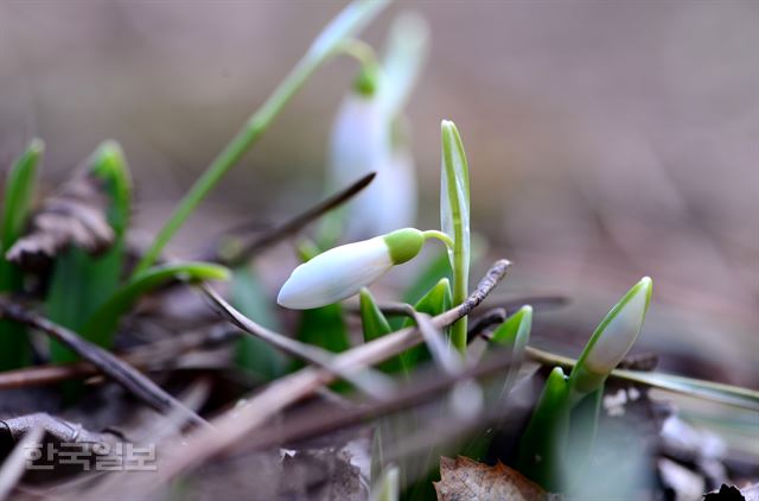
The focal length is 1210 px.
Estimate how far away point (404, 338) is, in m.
0.173
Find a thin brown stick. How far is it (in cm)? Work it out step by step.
Position in the image: (310, 385)
Endpoints: (157, 477), (509, 264)
Size in pixels = sqrt((509 - 157)^2 + (477 - 264)^2) = 411 px
Real size ≈ 5.8 cm
Depth = focal length * real size / size in pixels = 1210 * 5.8 / 411 = 17.1 cm
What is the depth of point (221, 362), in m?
0.232
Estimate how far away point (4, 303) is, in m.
0.215
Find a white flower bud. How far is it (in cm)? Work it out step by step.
Position in the image: (348, 270)
Endpoints: (276, 300), (422, 235)
Size in pixels = sqrt((422 - 276)^2 + (300 - 235)^2) = 160 px
Real size ≈ 2.2 cm
Depth = focal length * real size / size in pixels = 1210 * 2.2 / 160 = 16.6 cm
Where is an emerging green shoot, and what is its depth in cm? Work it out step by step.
Position in the image: (457, 217)
Endpoints: (447, 120), (461, 353)
Size in pixels = sqrt((461 - 447)^2 + (353 - 120)^2) = 233 px
Real size ≈ 3.3 cm
Depth = focal length * real size / size in pixels = 1210 * 3.3 / 233 = 17.1 cm
